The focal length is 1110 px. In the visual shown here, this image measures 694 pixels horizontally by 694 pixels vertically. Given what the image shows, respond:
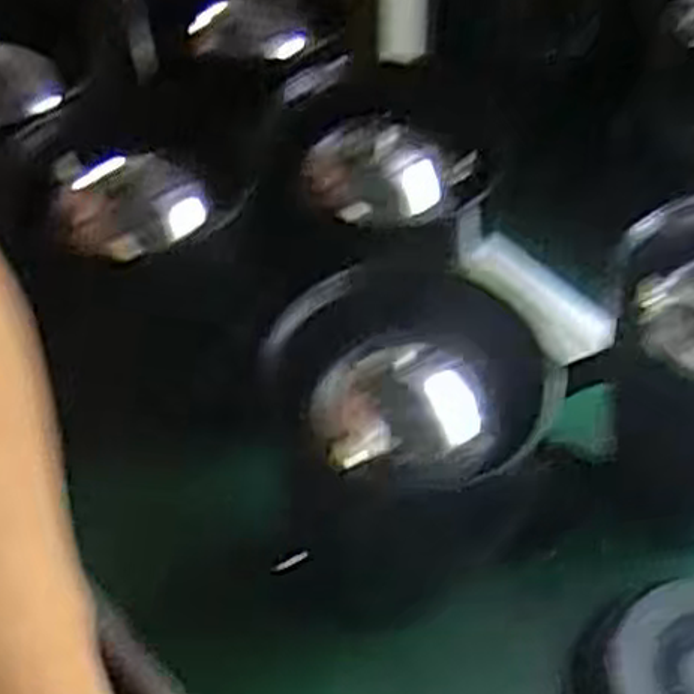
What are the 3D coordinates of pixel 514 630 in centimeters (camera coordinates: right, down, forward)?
(9.2, 15.5, 59.8)

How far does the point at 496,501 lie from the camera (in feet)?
2.054

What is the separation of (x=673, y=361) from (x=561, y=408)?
0.234ft

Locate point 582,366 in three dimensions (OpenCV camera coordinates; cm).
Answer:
(12.7, 1.1, 59.2)

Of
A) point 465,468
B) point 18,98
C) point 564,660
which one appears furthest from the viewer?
point 18,98

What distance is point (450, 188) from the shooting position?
62.4cm

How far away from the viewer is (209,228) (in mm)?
593

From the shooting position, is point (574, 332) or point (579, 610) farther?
point (574, 332)

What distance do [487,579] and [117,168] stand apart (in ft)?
0.987

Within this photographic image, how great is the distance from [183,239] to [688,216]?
0.880 ft

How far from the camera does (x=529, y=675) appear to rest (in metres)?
0.582

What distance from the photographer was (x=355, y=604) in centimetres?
62.9

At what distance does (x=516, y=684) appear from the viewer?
579 millimetres

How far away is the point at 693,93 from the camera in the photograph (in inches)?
28.79

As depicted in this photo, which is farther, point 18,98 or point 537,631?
point 18,98

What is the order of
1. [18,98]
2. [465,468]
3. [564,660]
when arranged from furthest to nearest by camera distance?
[18,98] → [564,660] → [465,468]

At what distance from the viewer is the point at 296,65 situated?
2.023ft

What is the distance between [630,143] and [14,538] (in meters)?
0.552

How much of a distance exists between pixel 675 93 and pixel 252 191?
32.5cm

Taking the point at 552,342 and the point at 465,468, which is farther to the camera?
the point at 552,342

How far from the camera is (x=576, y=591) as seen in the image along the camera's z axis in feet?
1.994

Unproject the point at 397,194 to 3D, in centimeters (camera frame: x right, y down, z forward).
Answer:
(2.8, -8.4, 61.1)

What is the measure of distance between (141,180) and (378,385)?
0.603 feet
